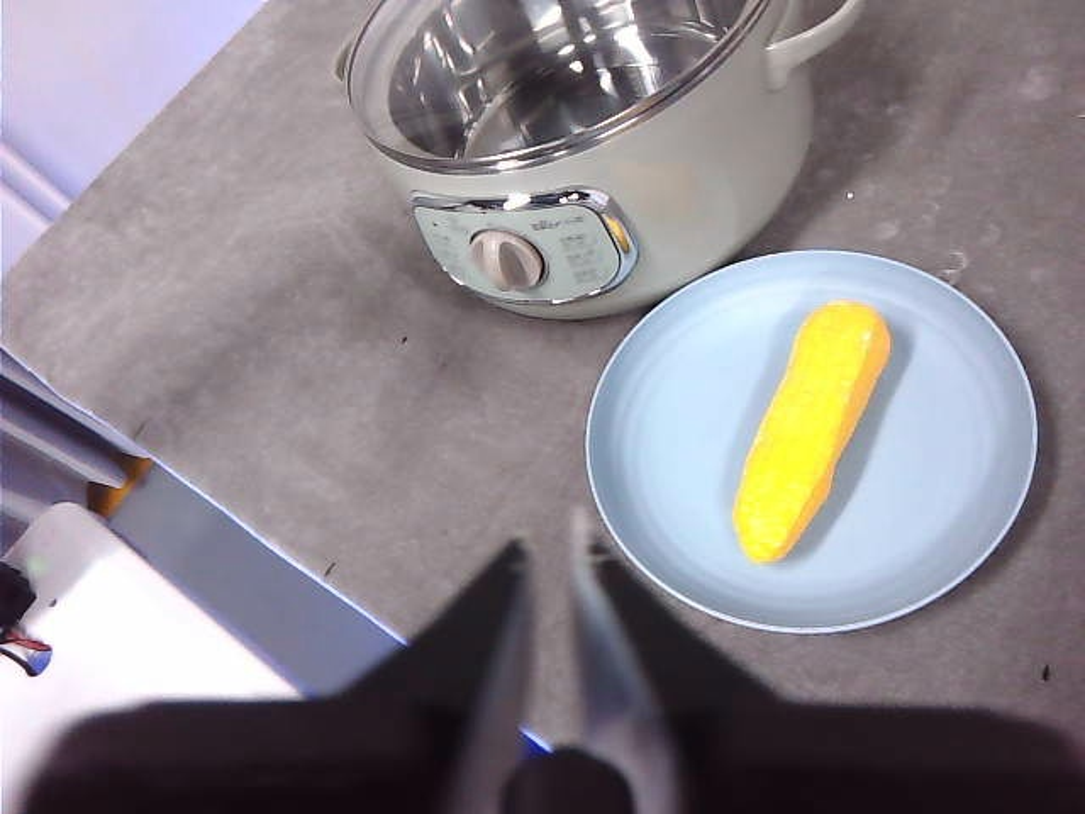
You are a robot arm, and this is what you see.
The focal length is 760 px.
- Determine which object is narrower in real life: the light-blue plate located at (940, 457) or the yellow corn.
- The yellow corn
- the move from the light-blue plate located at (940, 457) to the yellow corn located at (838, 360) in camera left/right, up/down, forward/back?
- Left by 4.5 cm; up by 4.4 cm; forward by 0.3 cm
